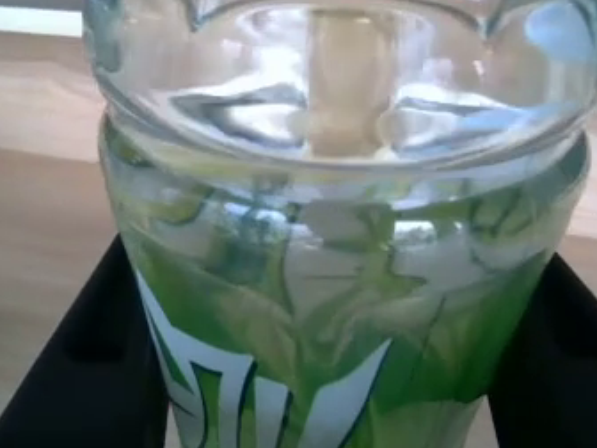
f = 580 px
Point (45, 320) sits 393 millimetres from the camera.
From the lens, point (15, 205) is about 530 millimetres away.
Along the camera's viewing axis, point (20, 121) is 573 millimetres out.
Of point (6, 169) and point (25, 264), the camera is closer to point (25, 264).
The segment joining point (86, 219) and point (6, 169) has a length of 128 millimetres.
The camera is separated from point (64, 232) by 500 millimetres.
From the lens, point (86, 219) is about 518 millimetres away.
Straight-line distance, point (45, 320) to point (64, 232): 127 millimetres.
